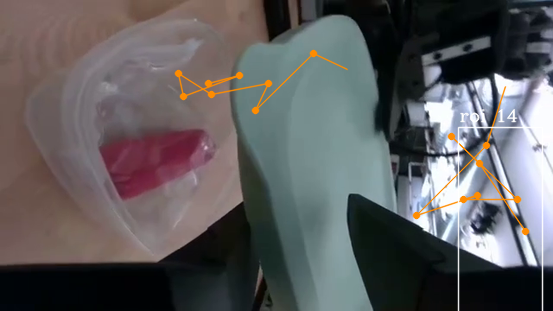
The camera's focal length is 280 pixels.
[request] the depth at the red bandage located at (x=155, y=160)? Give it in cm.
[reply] Approximately 24.9 cm.
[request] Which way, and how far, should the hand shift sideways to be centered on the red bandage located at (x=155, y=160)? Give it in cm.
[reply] 12.1 cm left.
